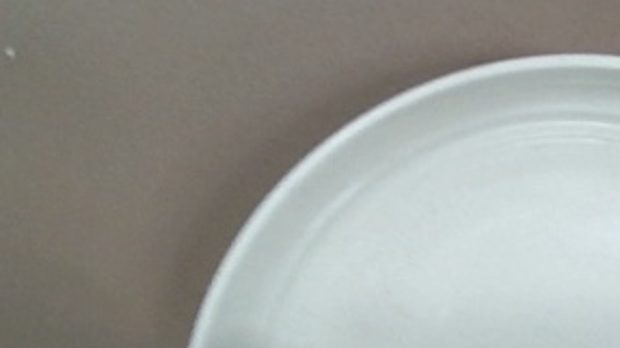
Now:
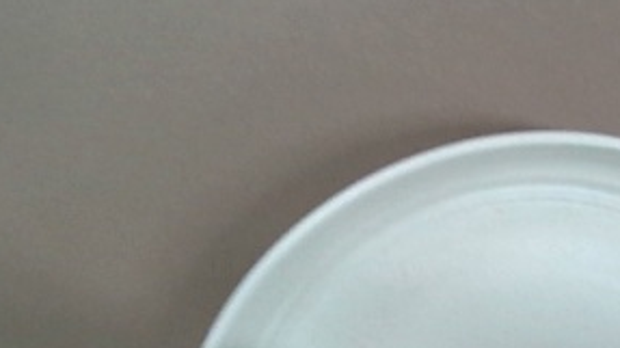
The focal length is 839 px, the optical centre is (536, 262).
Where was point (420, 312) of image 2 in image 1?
[442, 259]
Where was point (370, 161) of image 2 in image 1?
[393, 94]
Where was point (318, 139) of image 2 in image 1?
[338, 69]
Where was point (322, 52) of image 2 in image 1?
out of view
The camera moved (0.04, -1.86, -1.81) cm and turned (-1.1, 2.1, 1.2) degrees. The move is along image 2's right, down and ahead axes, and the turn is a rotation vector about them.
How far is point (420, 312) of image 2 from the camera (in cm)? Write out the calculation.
Match in image 1: (442, 259)
Lens distortion: small
Without the rotation = (442, 259) rotated by (1.1, -2.1, -1.2) degrees = (410, 245)
Parallax in y = 245 - 312 = -67 px
Pixels from centre = 245 - 262 = -17 px
Depth = (focal length * move down - pixels from centre * move ahead) / parallax = (839 * (-1.86) - (-17) * (-1.81)) / (-67) = (-1560.54 - 30.77) / (-67) = -1591.31 / (-67) = 23.8 cm
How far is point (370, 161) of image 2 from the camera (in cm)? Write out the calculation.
Match in image 1: (393, 94)
Lens distortion: small
Without the rotation = (393, 94) rotated by (1.1, -2.1, -1.2) degrees = (357, 79)
Parallax in y = 79 - 161 = -82 px
Pixels from centre = 79 - 262 = -183 px
Depth = (focal length * move down - pixels from centre * move ahead) / parallax = (839 * (-1.86) - (-183) * (-1.81)) / (-82) = (-1560.54 - 331.23) / (-82) = -1891.77 / (-82) = 23.1 cm
